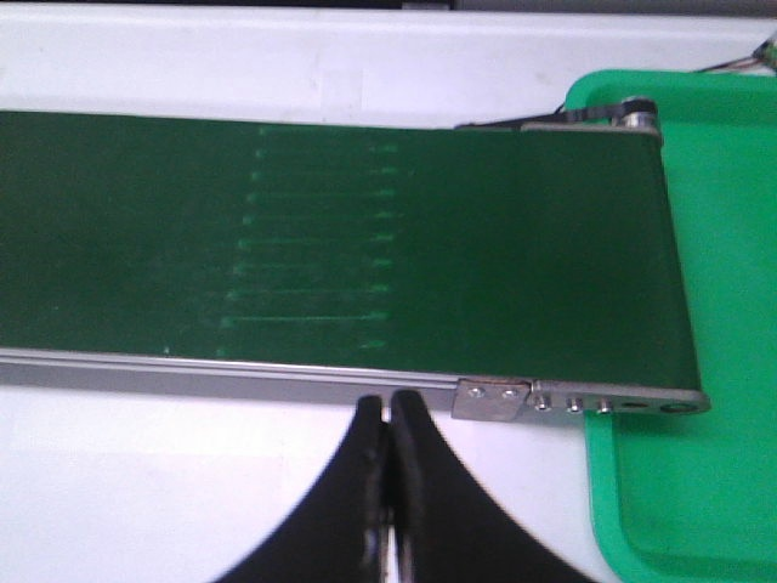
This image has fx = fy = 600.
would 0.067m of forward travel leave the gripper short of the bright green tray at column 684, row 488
Yes.
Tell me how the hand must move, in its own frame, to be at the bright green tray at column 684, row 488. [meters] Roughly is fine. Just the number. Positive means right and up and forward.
0.15, -0.15, 0.16
